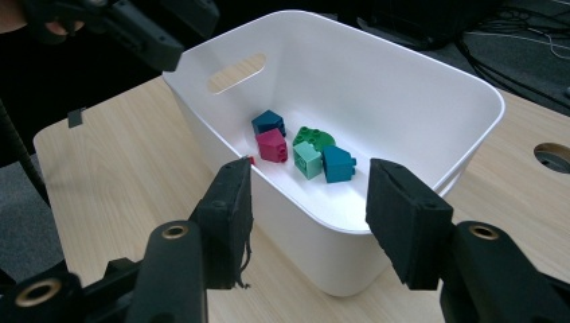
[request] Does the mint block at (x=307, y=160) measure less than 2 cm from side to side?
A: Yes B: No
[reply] B
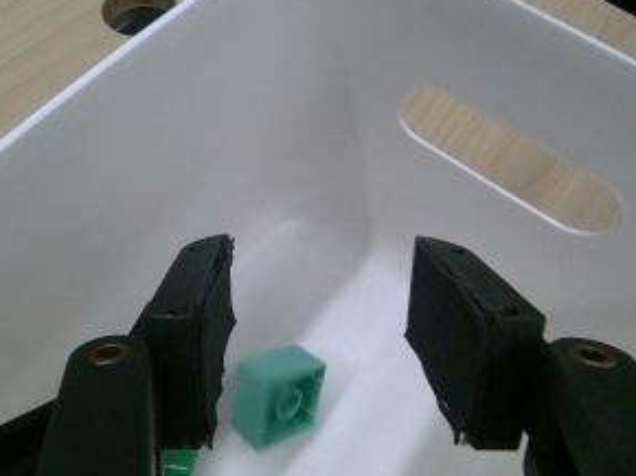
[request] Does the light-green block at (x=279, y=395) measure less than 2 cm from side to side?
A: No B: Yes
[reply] A
